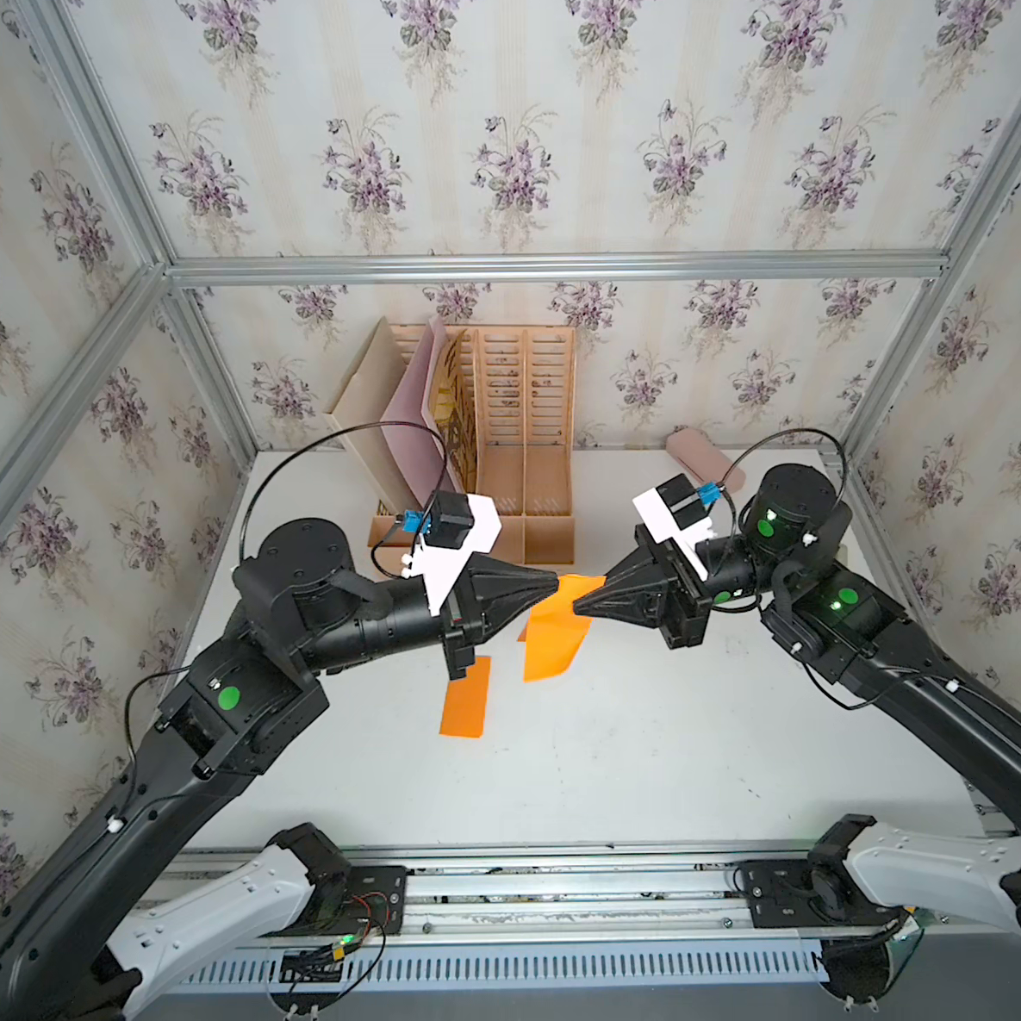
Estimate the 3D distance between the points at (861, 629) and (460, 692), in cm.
57.9
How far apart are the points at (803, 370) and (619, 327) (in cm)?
36.0
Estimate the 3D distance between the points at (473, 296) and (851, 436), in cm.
78.4
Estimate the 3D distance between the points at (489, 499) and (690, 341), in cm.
78.6
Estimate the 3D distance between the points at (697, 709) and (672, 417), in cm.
57.2
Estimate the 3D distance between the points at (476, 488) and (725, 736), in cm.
53.6
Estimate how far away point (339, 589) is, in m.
0.412
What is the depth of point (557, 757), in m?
0.860
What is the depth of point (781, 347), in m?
1.118
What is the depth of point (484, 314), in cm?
106.8
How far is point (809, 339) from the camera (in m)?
1.107
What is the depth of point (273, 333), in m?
1.083
